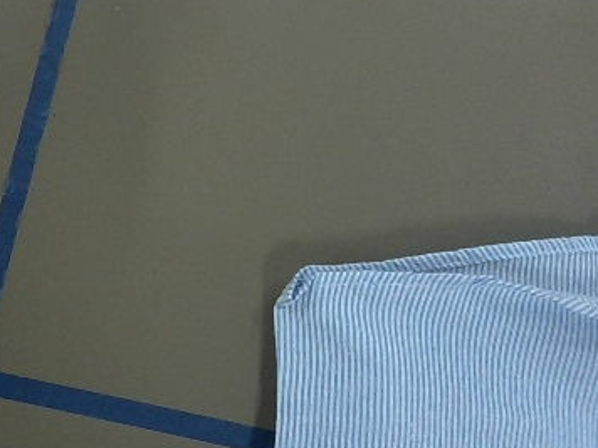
**Question:** I'd like to know the distance between the surface at x=415, y=39 and the surface at x=146, y=279. (in m)
**Answer:** 0.16m

**Question:** Depth to the surface at x=415, y=39, please. (in m)
**Answer:** 0.35m

**Question:** Camera distance of the surface at x=321, y=415, in m?
**Answer:** 0.32m

**Question:** camera to the surface at x=146, y=279 distance pls
(in m)
**Answer:** 0.32m

**Question:** Is the surface at x=190, y=333 less than 0.2m out from the lens?
**Answer:** Nope

**Question:** how far is the surface at x=274, y=371 from the surface at x=190, y=333 in real life
(in m)
**Answer:** 0.04m

